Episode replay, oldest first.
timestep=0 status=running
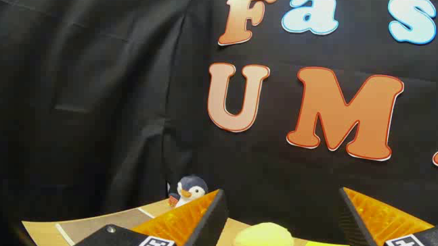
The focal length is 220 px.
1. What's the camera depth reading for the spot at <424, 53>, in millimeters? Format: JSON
{"result_mm": 455}
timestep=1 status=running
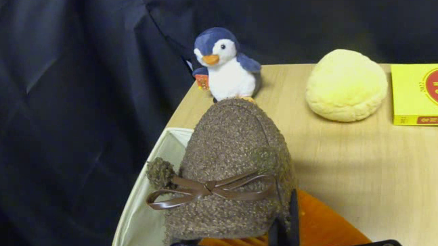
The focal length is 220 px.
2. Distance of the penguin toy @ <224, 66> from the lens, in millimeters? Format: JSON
{"result_mm": 490}
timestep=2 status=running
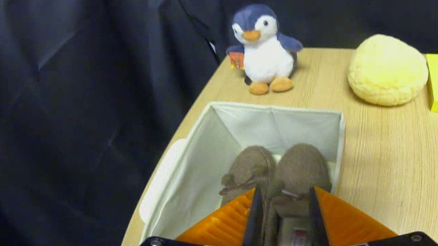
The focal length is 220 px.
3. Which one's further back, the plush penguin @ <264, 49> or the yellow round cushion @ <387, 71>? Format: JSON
{"result": "plush penguin"}
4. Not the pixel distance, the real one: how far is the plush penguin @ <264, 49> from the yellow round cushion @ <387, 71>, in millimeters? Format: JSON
{"result_mm": 260}
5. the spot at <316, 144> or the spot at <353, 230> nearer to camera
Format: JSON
{"result": "spot at <353, 230>"}
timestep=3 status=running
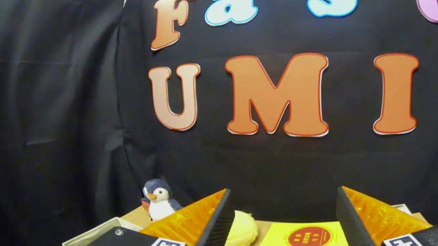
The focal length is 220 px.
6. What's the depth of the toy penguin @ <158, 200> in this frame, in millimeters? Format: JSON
{"result_mm": 739}
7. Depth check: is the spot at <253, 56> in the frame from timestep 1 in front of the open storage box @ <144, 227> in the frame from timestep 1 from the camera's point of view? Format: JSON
{"result": false}
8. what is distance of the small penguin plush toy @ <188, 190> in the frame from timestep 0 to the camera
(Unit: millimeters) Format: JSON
{"result_mm": 688}
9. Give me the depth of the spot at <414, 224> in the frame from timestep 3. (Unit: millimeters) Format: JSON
{"result_mm": 67}
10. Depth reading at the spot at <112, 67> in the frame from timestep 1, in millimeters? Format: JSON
{"result_mm": 828}
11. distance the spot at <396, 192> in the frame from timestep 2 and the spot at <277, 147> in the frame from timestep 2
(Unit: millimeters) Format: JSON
{"result_mm": 224}
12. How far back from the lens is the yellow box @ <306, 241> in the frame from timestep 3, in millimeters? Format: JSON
{"result_mm": 521}
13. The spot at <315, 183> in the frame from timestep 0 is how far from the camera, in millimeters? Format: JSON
{"result_mm": 702}
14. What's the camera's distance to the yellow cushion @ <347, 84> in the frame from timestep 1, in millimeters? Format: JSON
{"result_mm": 336}
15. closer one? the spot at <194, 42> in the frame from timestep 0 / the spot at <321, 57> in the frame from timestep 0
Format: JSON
{"result": "spot at <321, 57> in the frame from timestep 0"}
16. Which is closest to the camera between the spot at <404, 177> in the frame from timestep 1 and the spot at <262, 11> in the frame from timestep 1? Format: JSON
{"result": "spot at <404, 177> in the frame from timestep 1"}
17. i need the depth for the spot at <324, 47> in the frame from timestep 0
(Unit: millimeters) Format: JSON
{"result_mm": 695}
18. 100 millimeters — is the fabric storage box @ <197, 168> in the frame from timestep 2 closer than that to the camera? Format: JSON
{"result": false}
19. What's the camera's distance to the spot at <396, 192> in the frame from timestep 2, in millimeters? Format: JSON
{"result_mm": 262}
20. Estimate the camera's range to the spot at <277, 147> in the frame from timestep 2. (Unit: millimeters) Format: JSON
{"result_mm": 345}
